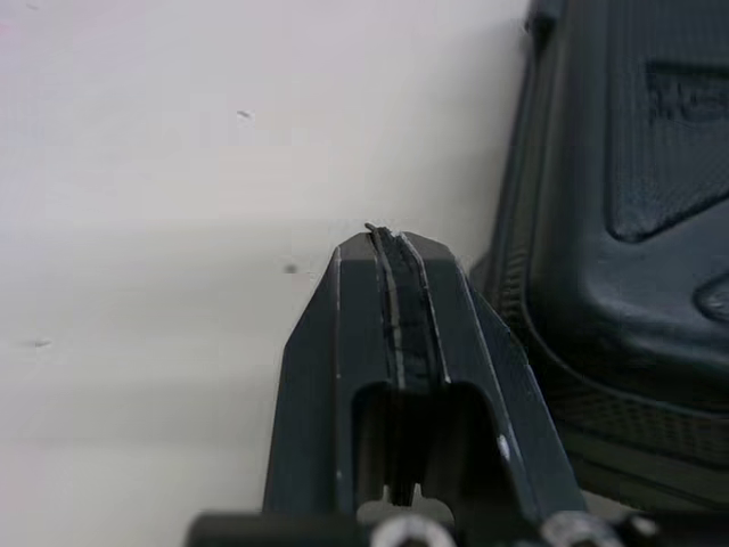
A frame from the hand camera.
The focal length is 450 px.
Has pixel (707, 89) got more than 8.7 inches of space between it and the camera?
nope
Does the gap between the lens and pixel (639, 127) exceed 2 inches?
yep
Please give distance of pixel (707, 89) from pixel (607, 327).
2.6 inches or so.
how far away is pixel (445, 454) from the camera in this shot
2.4 inches from the camera.
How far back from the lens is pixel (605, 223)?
3.0 inches.
